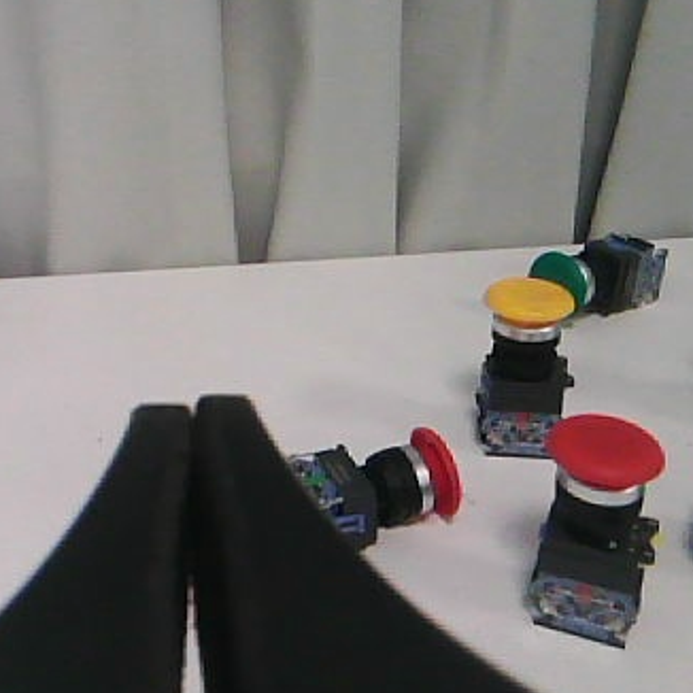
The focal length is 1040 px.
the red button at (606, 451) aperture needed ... 0.04 metres.
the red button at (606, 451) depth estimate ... 0.36 metres.
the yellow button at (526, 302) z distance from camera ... 0.45 metres.
